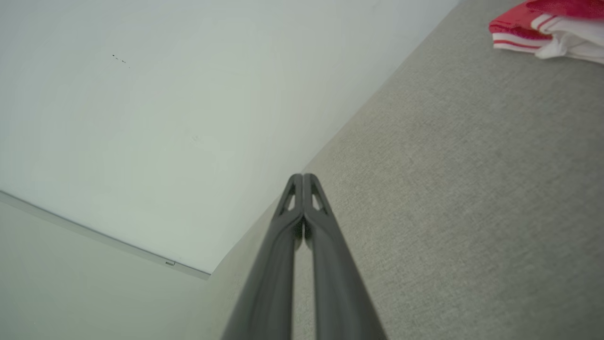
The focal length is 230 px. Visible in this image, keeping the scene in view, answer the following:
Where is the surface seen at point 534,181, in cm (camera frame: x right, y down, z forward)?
(15.6, 0.9, 14.7)

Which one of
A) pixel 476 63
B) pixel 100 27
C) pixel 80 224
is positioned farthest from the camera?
pixel 80 224

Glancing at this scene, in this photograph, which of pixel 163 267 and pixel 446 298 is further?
pixel 163 267

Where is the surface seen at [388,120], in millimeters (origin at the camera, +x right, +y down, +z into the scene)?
(124, -66, 324)

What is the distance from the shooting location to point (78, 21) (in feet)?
1.735

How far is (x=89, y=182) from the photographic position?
802 mm

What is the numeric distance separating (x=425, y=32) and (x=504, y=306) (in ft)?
1.920

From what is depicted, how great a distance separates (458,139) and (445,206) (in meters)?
0.067

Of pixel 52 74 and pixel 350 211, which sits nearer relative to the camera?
pixel 350 211

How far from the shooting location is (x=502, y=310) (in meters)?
0.129

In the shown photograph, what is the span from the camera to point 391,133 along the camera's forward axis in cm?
29.6

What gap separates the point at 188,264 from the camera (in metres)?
1.054

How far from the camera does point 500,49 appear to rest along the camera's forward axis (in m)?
0.225

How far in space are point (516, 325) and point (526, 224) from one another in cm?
6.0

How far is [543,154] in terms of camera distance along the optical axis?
0.490 ft

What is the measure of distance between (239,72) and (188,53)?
130 millimetres

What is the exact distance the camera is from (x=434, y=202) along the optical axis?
0.196 m

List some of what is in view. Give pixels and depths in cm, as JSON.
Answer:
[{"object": "garment", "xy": [547, 28], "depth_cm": 16.2}]
